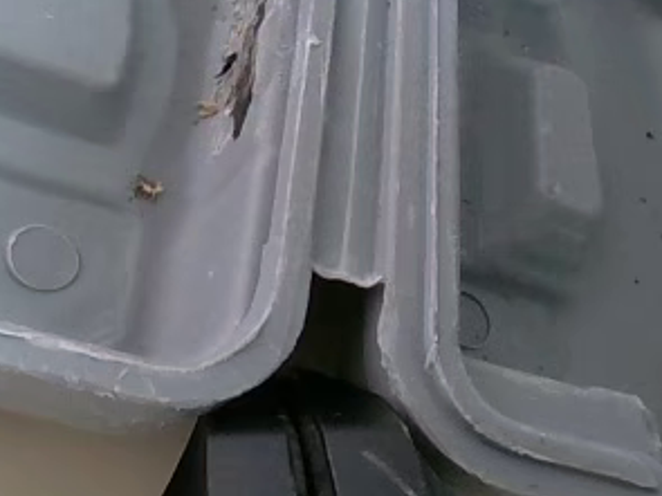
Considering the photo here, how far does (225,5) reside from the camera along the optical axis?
117mm

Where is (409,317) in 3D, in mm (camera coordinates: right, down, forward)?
(7, 7, 86)

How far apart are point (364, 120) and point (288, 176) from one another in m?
0.012

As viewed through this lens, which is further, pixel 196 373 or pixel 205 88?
pixel 205 88

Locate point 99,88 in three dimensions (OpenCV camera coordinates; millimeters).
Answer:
(-27, -18, 102)

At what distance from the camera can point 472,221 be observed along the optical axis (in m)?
0.118

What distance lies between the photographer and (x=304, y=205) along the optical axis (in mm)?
89

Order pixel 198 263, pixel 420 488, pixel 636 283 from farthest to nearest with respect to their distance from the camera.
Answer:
pixel 636 283 → pixel 198 263 → pixel 420 488

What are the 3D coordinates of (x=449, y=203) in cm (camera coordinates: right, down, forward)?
(1.2, -0.4, 9.3)

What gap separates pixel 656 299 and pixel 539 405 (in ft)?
0.157

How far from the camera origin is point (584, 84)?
0.141 metres

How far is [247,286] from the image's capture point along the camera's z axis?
0.085 meters

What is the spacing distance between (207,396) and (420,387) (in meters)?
0.020

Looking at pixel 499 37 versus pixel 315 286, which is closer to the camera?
pixel 315 286

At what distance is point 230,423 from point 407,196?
30mm

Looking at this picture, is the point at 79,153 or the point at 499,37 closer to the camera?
the point at 79,153

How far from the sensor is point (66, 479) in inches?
3.58

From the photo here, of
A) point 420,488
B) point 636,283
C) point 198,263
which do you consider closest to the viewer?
point 420,488

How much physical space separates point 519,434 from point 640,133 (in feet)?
0.232

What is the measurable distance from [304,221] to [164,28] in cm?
4.0

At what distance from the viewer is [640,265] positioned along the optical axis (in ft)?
0.427

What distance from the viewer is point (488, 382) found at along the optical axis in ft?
0.285

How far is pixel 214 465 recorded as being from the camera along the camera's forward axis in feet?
0.239
